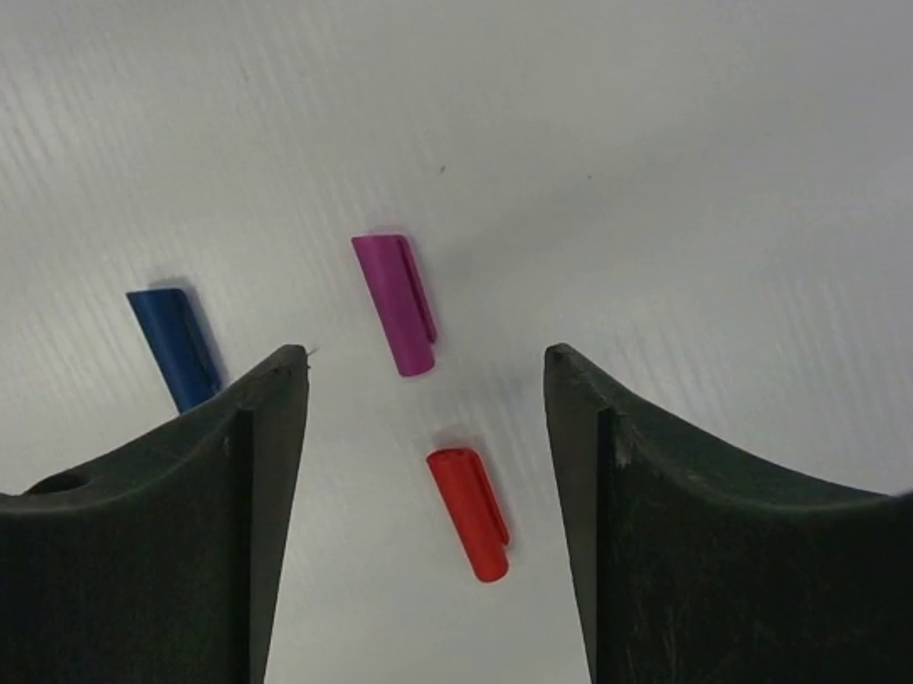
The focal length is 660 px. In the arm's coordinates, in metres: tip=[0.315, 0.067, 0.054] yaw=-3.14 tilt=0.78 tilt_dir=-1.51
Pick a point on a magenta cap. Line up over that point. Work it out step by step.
Magenta cap: at (387, 259)
Going straight down, the gripper lands at: (433, 329)
Offset right in the picture ≈ -0.012 m
Offset up in the picture ≈ 0.020 m
Picture right, in the arm's axes = (cos(yaw), sin(yaw)) = (cos(-3.14), sin(-3.14)) = (-1.000, -0.002)
Picture up, in the arm's axes = (-sin(yaw), cos(yaw)) = (0.002, -1.000)
Move = offset right × picture right + offset up × picture up = -0.012 × (-1.000, -0.002) + 0.020 × (0.002, -1.000) = (0.012, -0.020) m
Goal = tip + move = (0.315, 0.067) + (0.012, -0.020) = (0.327, 0.047) m
Length of the move = √(0.012² + (-0.020)²) = 0.023 m
Lined up before the move (within 0.02 m)? 0.023 ≥ 0.02, so no
